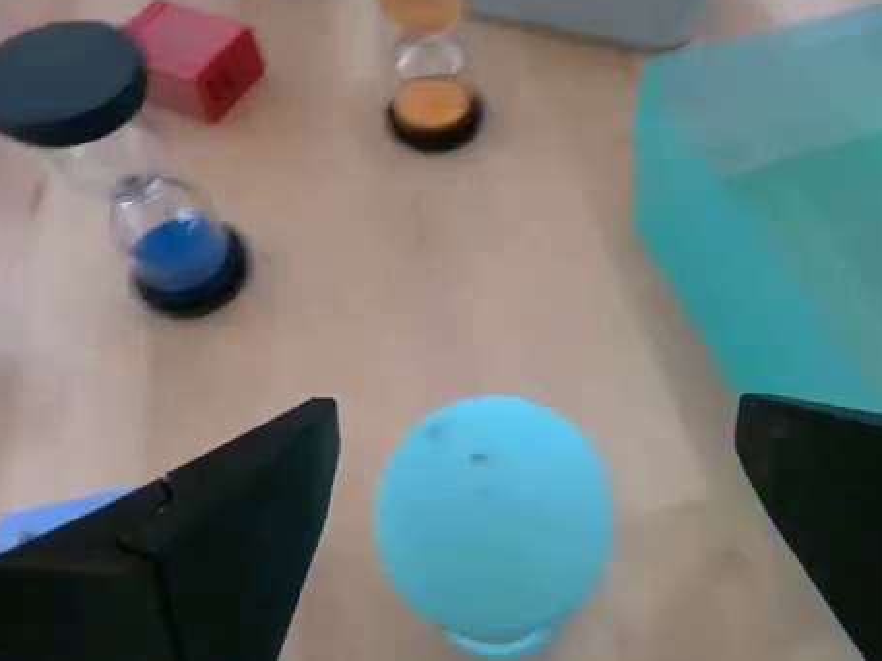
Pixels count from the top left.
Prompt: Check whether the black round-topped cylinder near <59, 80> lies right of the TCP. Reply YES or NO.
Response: NO.

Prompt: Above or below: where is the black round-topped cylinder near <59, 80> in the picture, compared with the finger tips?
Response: Above.

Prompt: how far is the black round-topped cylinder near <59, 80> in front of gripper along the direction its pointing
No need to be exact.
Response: Around 3 inches.

